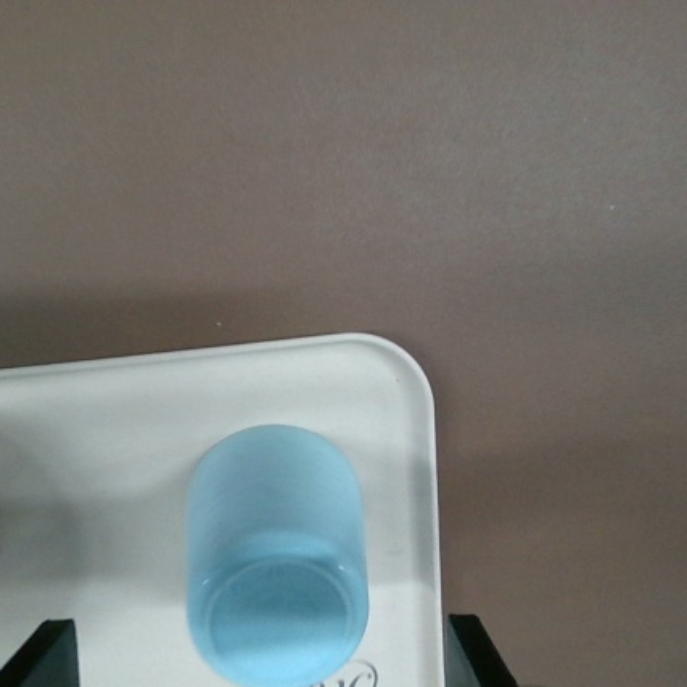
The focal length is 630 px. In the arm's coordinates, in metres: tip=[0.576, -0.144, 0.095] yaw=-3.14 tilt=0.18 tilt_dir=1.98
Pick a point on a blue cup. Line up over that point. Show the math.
Blue cup: pixel (275, 505)
Spot straight below the gripper: (264, 590)
Offset right in the picture ≈ 0.005 m
Offset up in the picture ≈ 0.015 m
Picture right, in the arm's axes = (cos(yaw), sin(yaw)) = (cos(-3.14), sin(-3.14)) = (-1.000, -0.002)
Picture up, in the arm's axes = (-sin(yaw), cos(yaw)) = (0.002, -1.000)
Move = offset right * picture right + offset up * picture up = 0.005 * (-1.000, -0.002) + 0.015 * (0.002, -1.000) = (-0.005, -0.015) m
New position = tip + move = (0.576, -0.144) + (-0.005, -0.015) = (0.571, -0.159) m
Length of the move = sqrt((-0.005)^2 + (-0.015)^2) = 0.016 m
Lined up already (within 0.02 m)? 0.016 < 0.02, so yes
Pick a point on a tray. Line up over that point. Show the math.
Tray: pixel (68, 459)
Spot straight below the gripper: (264, 590)
Offset right in the picture ≈ -0.079 m
Offset up in the picture ≈ 0.012 m
Picture right, in the arm's axes = (cos(yaw), sin(yaw)) = (cos(-3.14), sin(-3.14)) = (-1.000, -0.002)
Picture up, in the arm's axes = (-sin(yaw), cos(yaw)) = (0.002, -1.000)
Move = offset right * picture right + offset up * picture up = -0.079 * (-1.000, -0.002) + 0.012 * (0.002, -1.000) = (0.079, -0.012) m
New position = tip + move = (0.576, -0.144) + (0.079, -0.012) = (0.655, -0.156) m
Length of the move = sqrt(0.079^2 + (-0.012)^2) = 0.080 m
Lined up already (within 0.02 m)? 0.080 >= 0.02, so no
